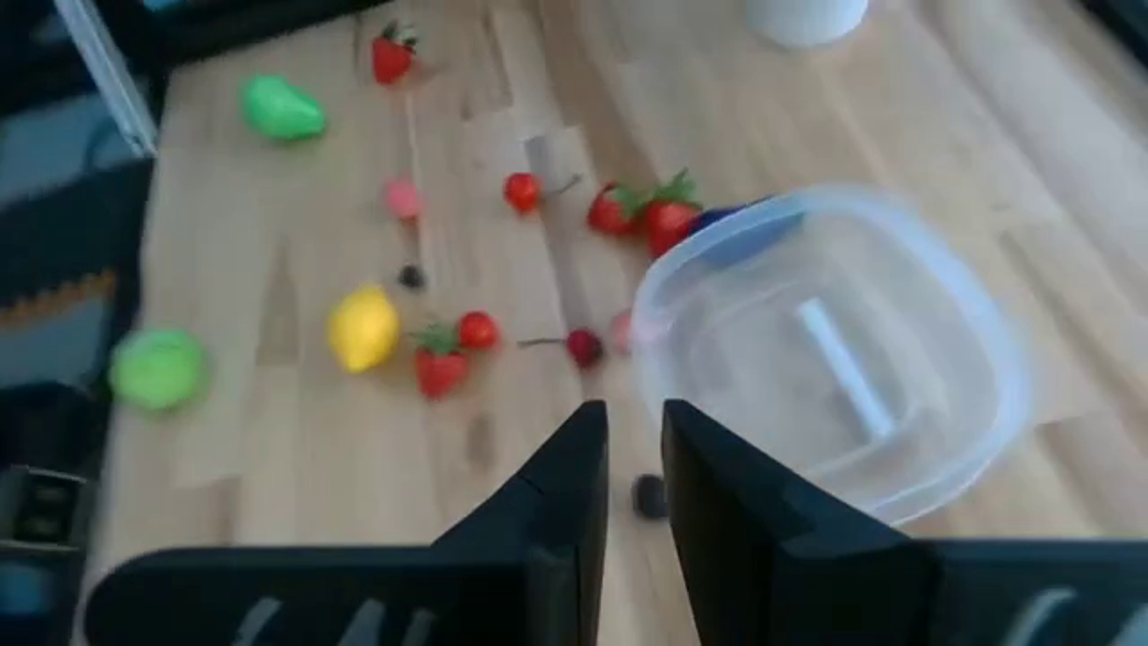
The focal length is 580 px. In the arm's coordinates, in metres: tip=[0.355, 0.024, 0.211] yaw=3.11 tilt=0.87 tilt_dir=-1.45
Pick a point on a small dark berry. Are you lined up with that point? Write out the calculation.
Small dark berry: at (652, 508)
Where the gripper would land if it went straight down: (682, 561)
Offset right in the picture ≈ -0.014 m
Offset up in the picture ≈ 0.025 m
Picture right, in the arm's axes = (cos(yaw), sin(yaw)) = (cos(3.11), sin(3.11)) = (-1.000, 0.032)
Picture up, in the arm's axes = (-sin(yaw), cos(yaw)) = (-0.032, -1.000)
Move = offset right × picture right + offset up × picture up = -0.014 × (-1.000, 0.032) + 0.025 × (-0.032, -1.000) = (0.013, -0.025) m
Goal = tip + move = (0.355, 0.024) + (0.013, -0.025) = (0.368, -0.001) m
Length of the move = √(0.013² + (-0.025)²) = 0.028 m
Lined up (within 0.02 m)? 0.028 ≥ 0.02, so no
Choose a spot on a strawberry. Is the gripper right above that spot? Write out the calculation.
Strawberry: at (440, 361)
Where the gripper would land if it went straight down: (682, 561)
Offset right in the picture ≈ -0.134 m
Offset up in the picture ≈ 0.109 m
Picture right, in the arm's axes = (cos(yaw), sin(yaw)) = (cos(3.11), sin(3.11)) = (-1.000, 0.032)
Picture up, in the arm's axes = (-sin(yaw), cos(yaw)) = (-0.032, -1.000)
Move = offset right × picture right + offset up × picture up = -0.134 × (-1.000, 0.032) + 0.109 × (-0.032, -1.000) = (0.131, -0.113) m
Goal = tip + move = (0.355, 0.024) + (0.131, -0.113) = (0.486, -0.089) m
Length of the move = √(0.131² + (-0.113)²) = 0.173 m
Lined up (within 0.02 m)? 0.173 ≥ 0.02, so no
